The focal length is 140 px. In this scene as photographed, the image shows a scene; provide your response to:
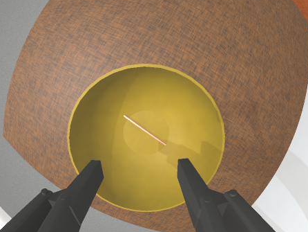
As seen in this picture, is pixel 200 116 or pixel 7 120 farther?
pixel 7 120

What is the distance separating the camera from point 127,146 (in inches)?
8.44

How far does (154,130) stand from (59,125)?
0.176 metres

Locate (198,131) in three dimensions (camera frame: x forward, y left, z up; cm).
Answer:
(18.4, -6.3, -2.2)

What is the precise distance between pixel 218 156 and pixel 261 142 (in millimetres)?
186

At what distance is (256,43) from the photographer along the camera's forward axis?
199 millimetres

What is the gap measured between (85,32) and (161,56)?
0.141 m

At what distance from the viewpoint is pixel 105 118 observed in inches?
7.38

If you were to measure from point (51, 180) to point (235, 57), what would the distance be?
0.468 m

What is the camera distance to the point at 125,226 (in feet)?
4.232

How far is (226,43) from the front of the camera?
7.79 inches

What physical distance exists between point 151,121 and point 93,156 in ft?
0.339

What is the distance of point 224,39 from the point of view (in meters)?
0.197

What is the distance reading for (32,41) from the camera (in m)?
0.175

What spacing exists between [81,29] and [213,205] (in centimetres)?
28.3

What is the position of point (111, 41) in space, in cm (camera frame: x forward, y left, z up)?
(19.0, 6.9, 12.2)

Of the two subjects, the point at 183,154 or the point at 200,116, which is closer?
the point at 200,116

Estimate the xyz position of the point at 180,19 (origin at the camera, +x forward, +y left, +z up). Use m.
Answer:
(0.188, -0.047, 0.166)

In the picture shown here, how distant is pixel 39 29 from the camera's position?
171 mm

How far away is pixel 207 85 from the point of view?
8.22 inches
